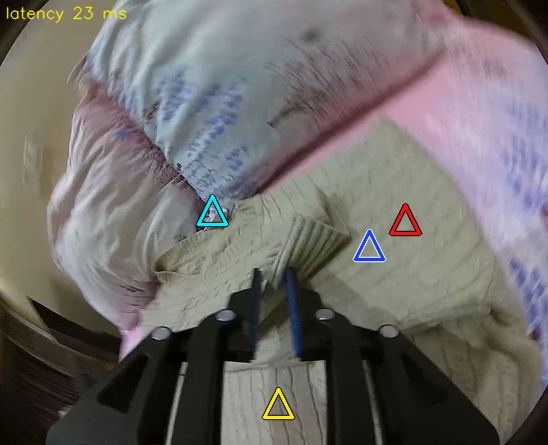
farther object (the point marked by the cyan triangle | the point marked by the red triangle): The point marked by the cyan triangle
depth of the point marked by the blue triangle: 4.6in
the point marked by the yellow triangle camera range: 3.7in
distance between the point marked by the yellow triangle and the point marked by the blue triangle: 4.5in
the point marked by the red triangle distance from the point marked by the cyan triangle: 8.9in
